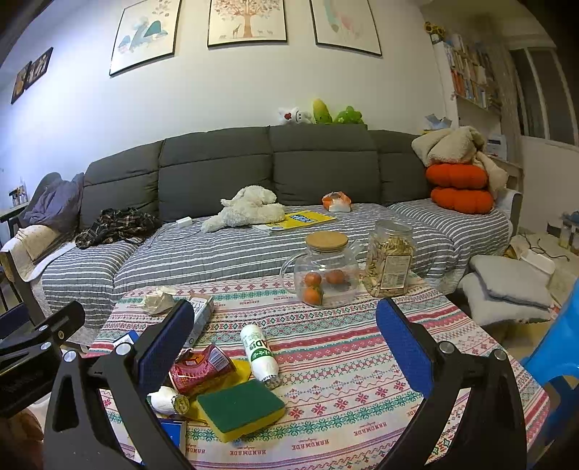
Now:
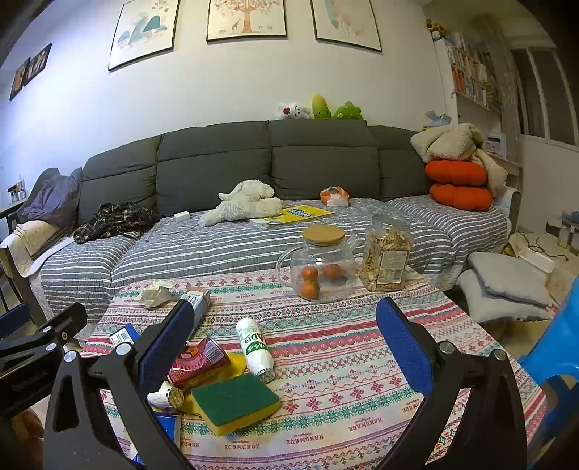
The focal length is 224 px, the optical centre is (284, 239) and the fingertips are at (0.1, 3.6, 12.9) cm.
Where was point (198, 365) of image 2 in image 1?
[203, 372]
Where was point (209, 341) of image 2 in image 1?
[214, 348]
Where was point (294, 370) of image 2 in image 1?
[299, 376]
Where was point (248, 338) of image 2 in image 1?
[253, 345]
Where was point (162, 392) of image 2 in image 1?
[166, 398]
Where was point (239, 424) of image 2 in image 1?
[245, 431]
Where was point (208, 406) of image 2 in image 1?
[213, 412]
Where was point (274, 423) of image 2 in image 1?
[279, 428]
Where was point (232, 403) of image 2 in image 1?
[237, 410]
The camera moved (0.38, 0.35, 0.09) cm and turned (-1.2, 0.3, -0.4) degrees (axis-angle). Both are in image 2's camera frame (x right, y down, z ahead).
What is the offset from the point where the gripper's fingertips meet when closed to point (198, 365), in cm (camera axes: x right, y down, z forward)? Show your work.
Same point in image 1: (203, 372)
Lens distortion: too large to triangulate
Estimated depth ≈ 22.2 cm
Right of the camera ≈ -10.4 cm
Down from the camera ≈ 15.1 cm
From the fingertips = (right, down, depth) - fingertips = (-10.4, 15.1, 22.2) - (0.1, 3.6, 12.9) = (-10.5, 11.5, 9.3) cm
Between the fingers? no
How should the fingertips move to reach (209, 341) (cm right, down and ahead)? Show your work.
Same point in image 1: (214, 348)
Lens distortion: too large to triangulate
Estimated depth ≈ 25.1 cm
Right of the camera ≈ -9.6 cm
Down from the camera ≈ 12.8 cm
From the fingertips = (right, down, depth) - fingertips = (-9.6, 12.8, 25.1) - (0.1, 3.6, 12.9) = (-9.7, 9.2, 12.2) cm
Between the fingers? no
